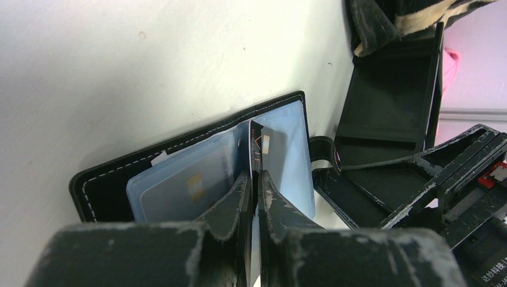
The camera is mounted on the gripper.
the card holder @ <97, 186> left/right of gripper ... Left.
